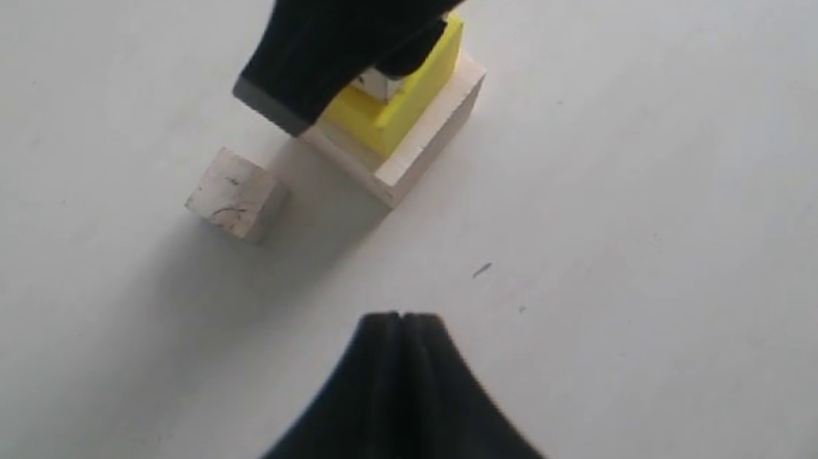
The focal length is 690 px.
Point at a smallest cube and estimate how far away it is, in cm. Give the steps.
Location: (238, 197)
Endpoints: (204, 175), (273, 217)
Size in pixels = sqrt((273 - 204)^2 + (217 - 175)^2) = 81 px
Real size ≈ 4.5 cm
Depth = focal length * real size / size in pixels = 690 * 4.5 / 81 = 38.3 cm
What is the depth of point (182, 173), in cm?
42.8
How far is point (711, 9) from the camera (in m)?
0.447
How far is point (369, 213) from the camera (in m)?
0.423
